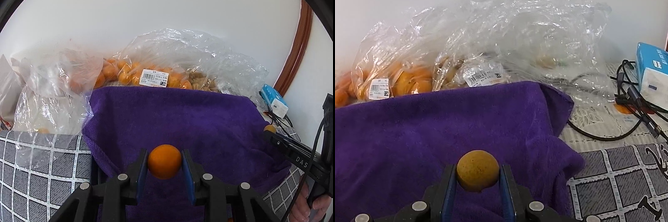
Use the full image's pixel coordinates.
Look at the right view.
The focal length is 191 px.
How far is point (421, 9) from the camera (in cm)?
25.7
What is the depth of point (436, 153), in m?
0.196
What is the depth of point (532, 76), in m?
0.243
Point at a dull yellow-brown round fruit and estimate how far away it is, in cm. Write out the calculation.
Location: (477, 170)
Edge pixels: (468, 152), (486, 187)
Span in the image = √((486 - 468)² + (187 - 152)²) = 39 px
Physical span ≈ 2.4 cm
Distance from the camera = focal length × physical span / span in the image = 191 × 2.4 / 39 = 11.8 cm
